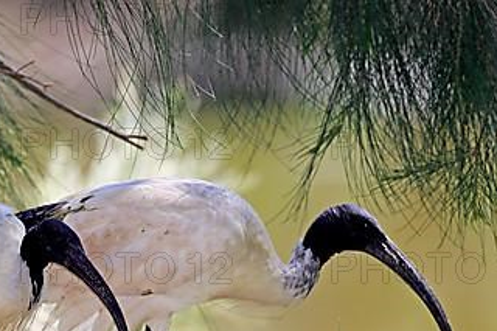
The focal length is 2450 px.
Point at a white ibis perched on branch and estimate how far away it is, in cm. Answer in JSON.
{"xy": [224, 257], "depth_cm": 266.3}
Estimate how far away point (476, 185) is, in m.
2.237
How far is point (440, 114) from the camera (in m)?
2.203
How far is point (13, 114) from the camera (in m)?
2.665
